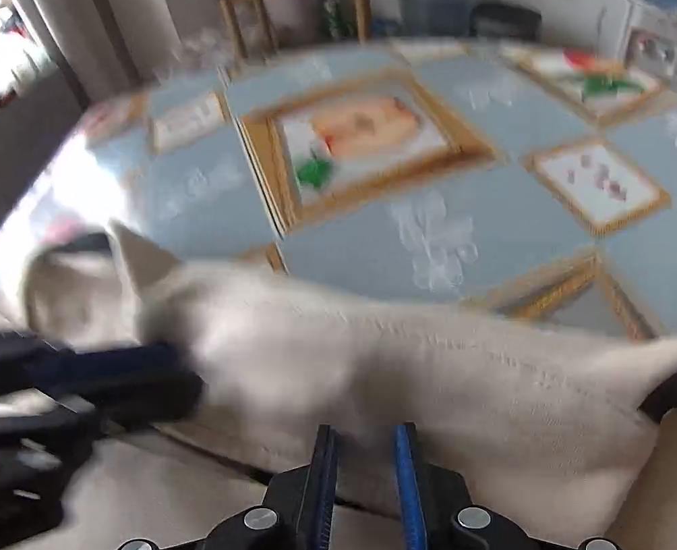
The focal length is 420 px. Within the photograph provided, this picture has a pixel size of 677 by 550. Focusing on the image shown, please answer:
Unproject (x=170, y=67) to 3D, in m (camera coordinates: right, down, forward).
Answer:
(-0.586, -0.737, 1.231)

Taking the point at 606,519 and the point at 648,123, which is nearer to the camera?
the point at 606,519

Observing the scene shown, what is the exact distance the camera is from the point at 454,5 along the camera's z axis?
119.9 cm

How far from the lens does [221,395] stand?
0.417 ft

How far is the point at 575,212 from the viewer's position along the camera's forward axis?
18.0 centimetres

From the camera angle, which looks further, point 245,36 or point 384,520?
point 245,36

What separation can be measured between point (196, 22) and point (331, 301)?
1.546m

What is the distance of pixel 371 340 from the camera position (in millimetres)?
114

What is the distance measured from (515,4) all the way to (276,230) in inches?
63.12

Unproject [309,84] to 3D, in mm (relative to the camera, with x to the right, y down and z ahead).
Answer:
(-24, -148, 295)

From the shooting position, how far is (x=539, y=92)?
0.833 ft

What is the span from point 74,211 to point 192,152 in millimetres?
99

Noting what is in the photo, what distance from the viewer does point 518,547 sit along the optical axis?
0.058 meters

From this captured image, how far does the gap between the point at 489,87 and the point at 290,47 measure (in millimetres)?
1405

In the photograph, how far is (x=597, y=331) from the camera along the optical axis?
14.1 centimetres

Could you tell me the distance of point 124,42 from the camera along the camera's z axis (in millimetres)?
1263
